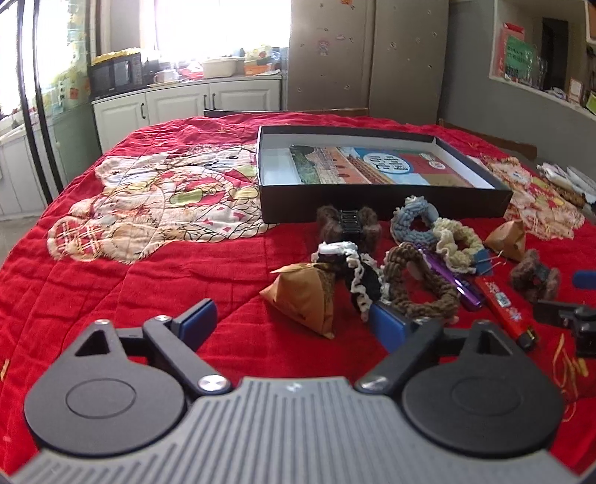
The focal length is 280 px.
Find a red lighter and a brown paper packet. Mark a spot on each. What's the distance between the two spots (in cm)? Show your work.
Red lighter: pixel (507, 315), depth ≈ 15.9 cm
Brown paper packet: pixel (301, 291), depth ≈ 15.2 cm
Offset across the image ≈ 16.2 cm
Depth offset = 15.9 − 15.2 = 0.7 cm
Total distance = √(offset across the image² + depth offset²) = √(16.2² + 0.7²) = 16.2 cm
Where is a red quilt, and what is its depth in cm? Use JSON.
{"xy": [160, 227], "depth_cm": 25.5}
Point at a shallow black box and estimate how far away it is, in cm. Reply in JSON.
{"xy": [288, 202], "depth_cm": 25.1}
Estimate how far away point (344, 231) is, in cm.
21.6
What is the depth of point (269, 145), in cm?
41.4
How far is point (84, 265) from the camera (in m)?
0.20
